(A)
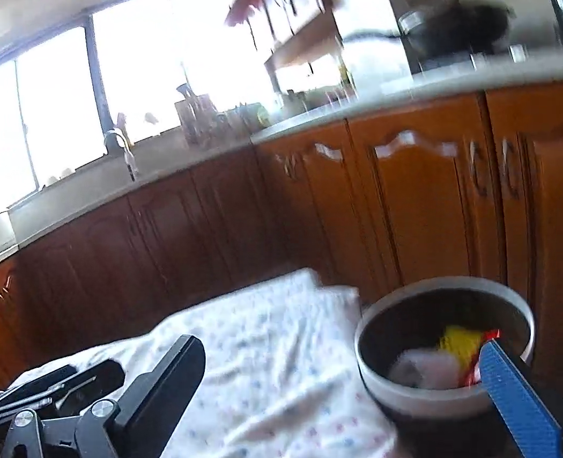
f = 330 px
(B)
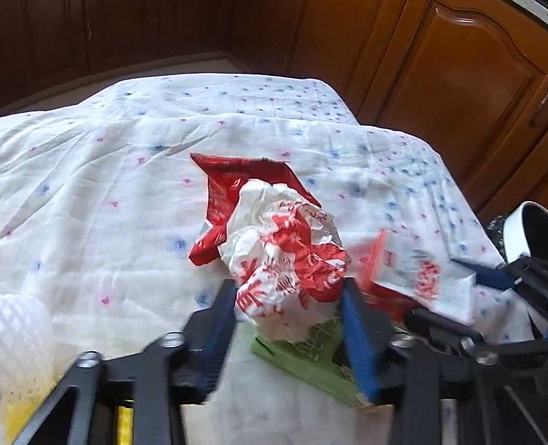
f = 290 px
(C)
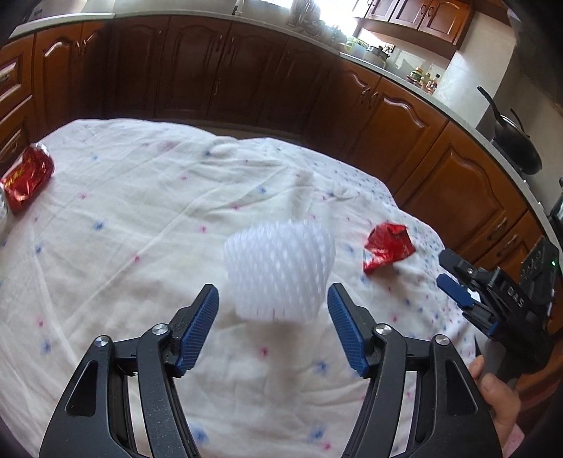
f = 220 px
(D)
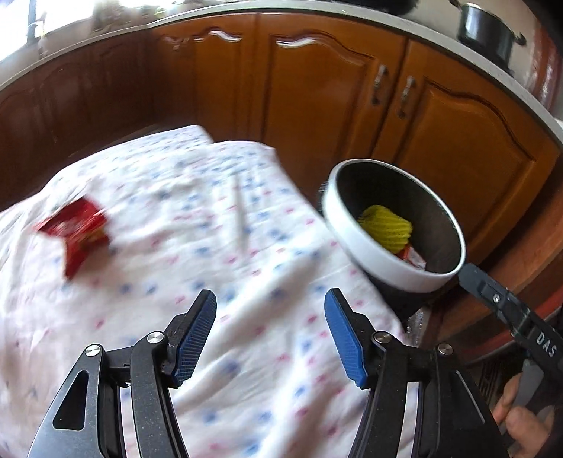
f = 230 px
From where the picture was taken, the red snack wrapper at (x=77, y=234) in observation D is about 5.6 inches away.
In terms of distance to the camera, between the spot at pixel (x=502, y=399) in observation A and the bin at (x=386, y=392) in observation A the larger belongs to the bin at (x=386, y=392) in observation A.
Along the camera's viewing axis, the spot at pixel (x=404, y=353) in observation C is 2.3 inches out.
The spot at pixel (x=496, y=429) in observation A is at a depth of 9.0 inches.
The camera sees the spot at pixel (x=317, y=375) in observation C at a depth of 6.0 inches.
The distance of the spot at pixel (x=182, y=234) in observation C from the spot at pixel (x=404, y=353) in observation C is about 7.7 inches.
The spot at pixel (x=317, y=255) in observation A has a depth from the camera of 58.7 inches.
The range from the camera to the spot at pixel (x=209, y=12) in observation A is 82.8 inches.
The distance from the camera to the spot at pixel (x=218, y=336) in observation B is 3.3 inches.
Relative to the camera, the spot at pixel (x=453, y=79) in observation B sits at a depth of 20.6 inches.
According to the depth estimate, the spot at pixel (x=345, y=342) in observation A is 15.4 inches from the camera.
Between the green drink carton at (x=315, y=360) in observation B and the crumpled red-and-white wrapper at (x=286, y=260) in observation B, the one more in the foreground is the crumpled red-and-white wrapper.
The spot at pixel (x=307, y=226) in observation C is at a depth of 5.2 inches.
